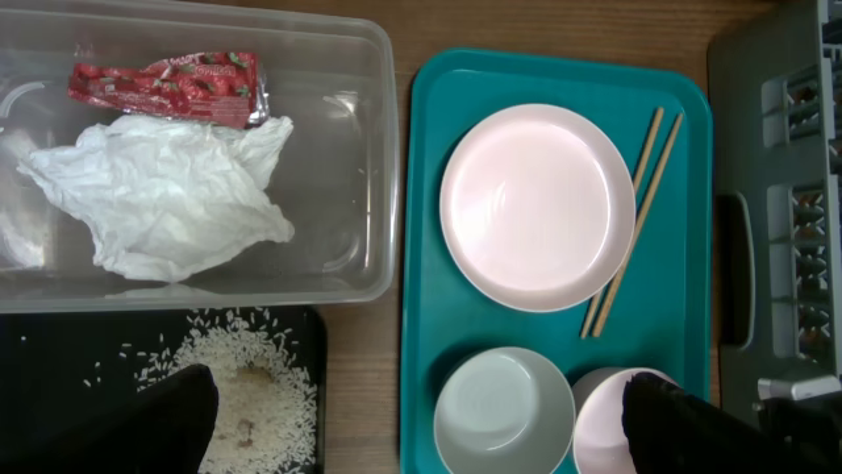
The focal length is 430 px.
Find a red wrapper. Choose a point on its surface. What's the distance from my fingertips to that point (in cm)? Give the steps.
Where the fingertips would meet: pixel (417, 389), depth: about 9.5 cm
Red wrapper: pixel (198, 86), depth: about 32.0 cm
Forward = object depth - fingertip depth = 32.0 - 9.5 = 22.5 cm
Right of the fingertips: about -16.8 cm
Down from the fingertips: about -14.8 cm
Straight-line distance = sqrt(forward^2 + right^2 + down^2) = sqrt(22.5^2 + (-16.8)^2 + (-14.8)^2) = 31.7 cm
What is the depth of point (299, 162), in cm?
36.9
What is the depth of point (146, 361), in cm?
34.5
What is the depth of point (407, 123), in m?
0.39
